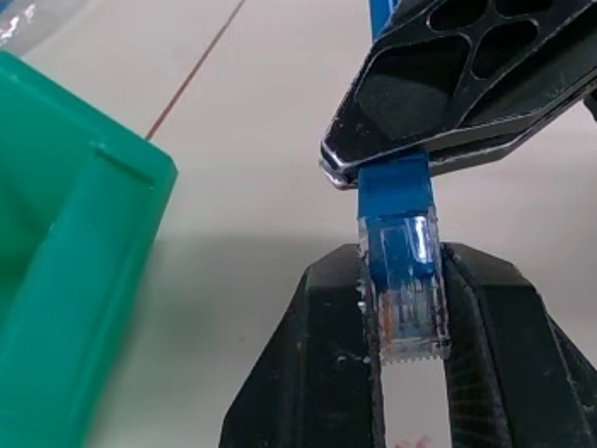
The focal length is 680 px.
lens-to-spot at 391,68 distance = 9cm
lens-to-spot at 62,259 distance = 19cm
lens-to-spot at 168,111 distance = 31cm
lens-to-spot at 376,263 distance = 9cm
